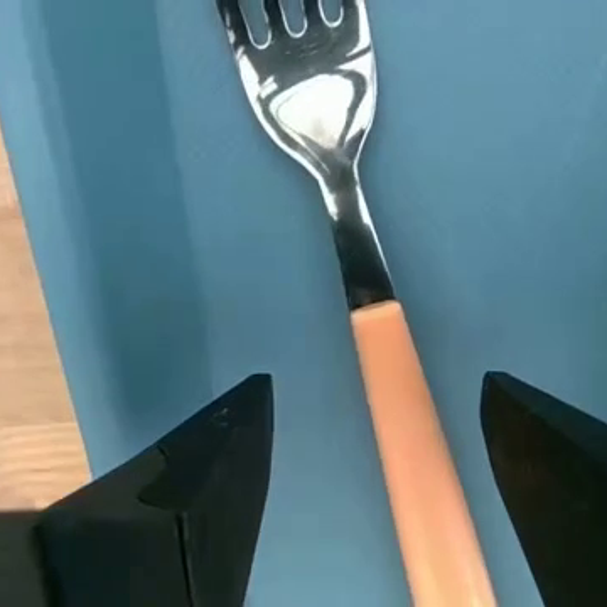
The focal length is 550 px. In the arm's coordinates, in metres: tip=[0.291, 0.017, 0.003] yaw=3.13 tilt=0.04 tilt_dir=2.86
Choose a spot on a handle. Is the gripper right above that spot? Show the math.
Handle: at (407, 440)
Going straight down, the gripper lands at: (373, 404)
Gap right in the image ≈ 0.006 m
Gap up in the image ≈ -0.005 m
Image right, in the arm's axes = (cos(yaw), sin(yaw)) = (cos(3.13), sin(3.13)) = (-1.000, 0.012)
Image up, in the arm's axes = (-sin(yaw), cos(yaw)) = (-0.012, -1.000)
Move = gap right × image right + gap up × image up = 0.006 × (-1.000, 0.012) + (-0.005) × (-0.012, -1.000) = (-0.006, 0.005) m
New position = tip + move = (0.291, 0.017) + (-0.006, 0.005) = (0.285, 0.022) m
Length of the move = √((-0.006)² + 0.005²) = 0.008 m
Lined up (within 0.02 m)? 0.008 < 0.02, so yes
